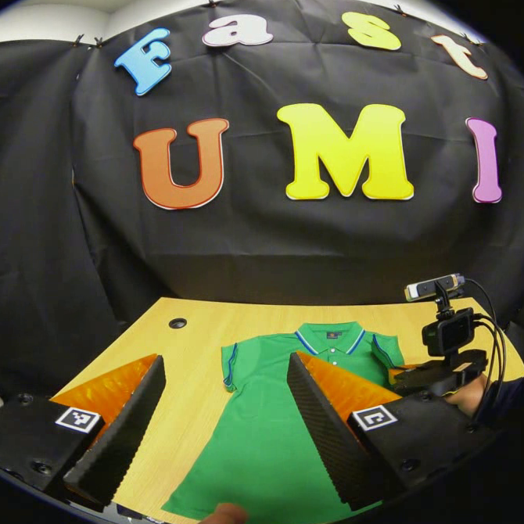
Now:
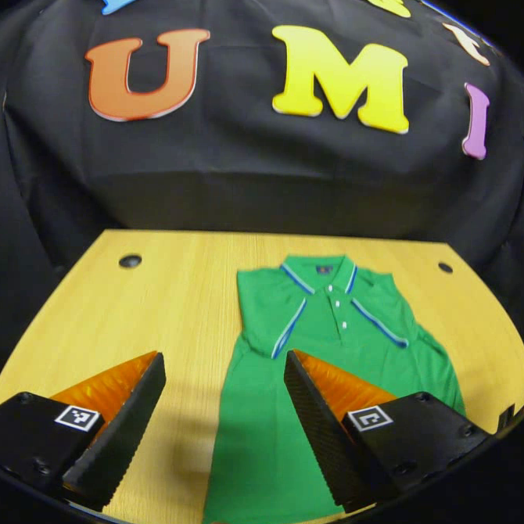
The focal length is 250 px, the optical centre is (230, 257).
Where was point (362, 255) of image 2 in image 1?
[375, 319]
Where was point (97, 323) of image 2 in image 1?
hidden
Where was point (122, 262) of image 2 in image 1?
[171, 323]
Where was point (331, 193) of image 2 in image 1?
[345, 267]
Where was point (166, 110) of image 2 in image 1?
[203, 202]
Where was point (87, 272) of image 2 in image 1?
[142, 329]
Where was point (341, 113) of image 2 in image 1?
[346, 192]
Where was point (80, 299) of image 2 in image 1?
[134, 348]
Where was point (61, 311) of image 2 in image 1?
[117, 355]
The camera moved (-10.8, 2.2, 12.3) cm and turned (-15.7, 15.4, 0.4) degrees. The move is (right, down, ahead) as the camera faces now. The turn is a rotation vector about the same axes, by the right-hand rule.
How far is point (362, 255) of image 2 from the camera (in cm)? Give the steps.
Match in image 1: (375, 319)
Lens distortion: too large to triangulate
Depth ≈ 56.6 cm
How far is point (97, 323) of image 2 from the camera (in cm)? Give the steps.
Match in image 1: hidden, so can't triangulate
Depth ≈ 37.4 cm
